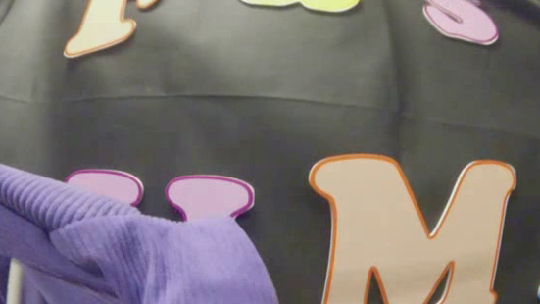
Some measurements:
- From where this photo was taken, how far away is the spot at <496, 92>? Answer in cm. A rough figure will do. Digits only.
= 46
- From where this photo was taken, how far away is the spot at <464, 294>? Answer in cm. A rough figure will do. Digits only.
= 36
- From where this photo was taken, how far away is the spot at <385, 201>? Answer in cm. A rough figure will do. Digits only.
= 39
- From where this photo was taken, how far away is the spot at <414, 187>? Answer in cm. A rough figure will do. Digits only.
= 40
